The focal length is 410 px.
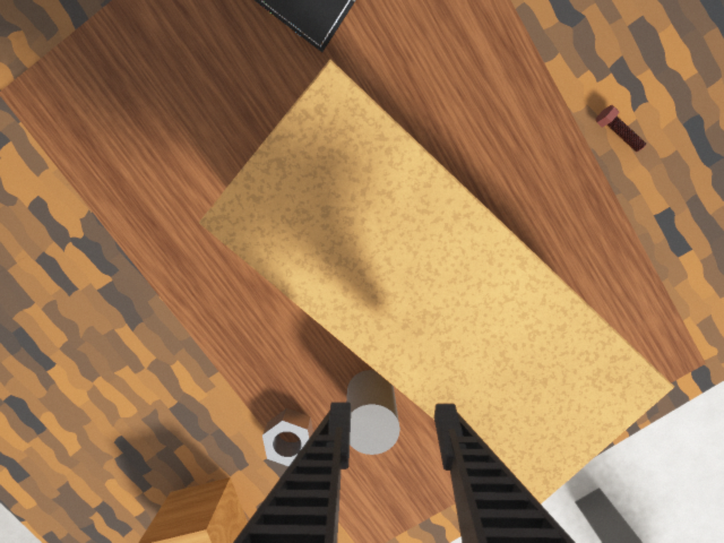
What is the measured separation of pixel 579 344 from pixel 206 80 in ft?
0.688

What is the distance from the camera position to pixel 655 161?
0.690 ft

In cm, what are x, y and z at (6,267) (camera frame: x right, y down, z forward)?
(-19.5, -0.2, 22.3)

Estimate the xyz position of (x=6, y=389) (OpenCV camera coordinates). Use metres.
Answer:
(-0.208, 0.069, 0.238)

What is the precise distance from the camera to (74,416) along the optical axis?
0.241 meters

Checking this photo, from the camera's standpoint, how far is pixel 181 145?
8.22 inches

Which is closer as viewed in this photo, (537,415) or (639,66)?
(537,415)

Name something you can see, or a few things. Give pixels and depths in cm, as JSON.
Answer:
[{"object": "nut", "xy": [281, 446], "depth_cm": 23.6}, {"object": "box", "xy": [430, 285], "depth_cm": 15.7}, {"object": "block", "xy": [198, 516], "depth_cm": 22.2}, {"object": "cylinder", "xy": [372, 413], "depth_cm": 19.7}, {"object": "bolt", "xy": [620, 128], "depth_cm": 20.0}]

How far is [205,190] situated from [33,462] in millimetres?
200

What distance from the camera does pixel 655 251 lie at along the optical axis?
22.0 cm

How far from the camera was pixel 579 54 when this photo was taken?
200 mm

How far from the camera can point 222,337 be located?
0.754ft

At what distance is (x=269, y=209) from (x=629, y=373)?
0.157 m

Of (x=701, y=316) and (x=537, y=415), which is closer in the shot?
(x=537, y=415)

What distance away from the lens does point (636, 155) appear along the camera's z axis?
0.688 feet

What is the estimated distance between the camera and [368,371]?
231 millimetres

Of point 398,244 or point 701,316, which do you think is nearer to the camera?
point 398,244

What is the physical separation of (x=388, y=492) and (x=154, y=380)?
0.510 ft
